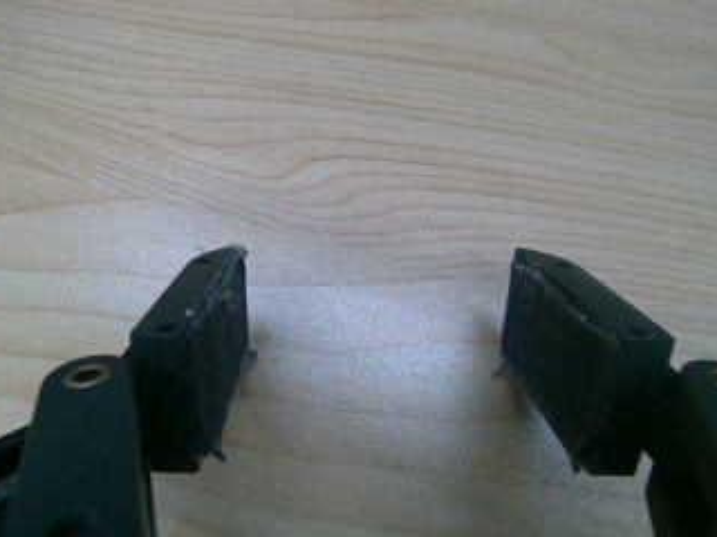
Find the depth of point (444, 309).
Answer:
Around 11.2 centimetres.
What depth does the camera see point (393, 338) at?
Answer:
It's 10.8 centimetres away.
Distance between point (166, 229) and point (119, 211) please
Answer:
About 1.4 centimetres apart.
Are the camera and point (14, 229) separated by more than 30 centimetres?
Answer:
Nope
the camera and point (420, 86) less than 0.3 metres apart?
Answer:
Yep
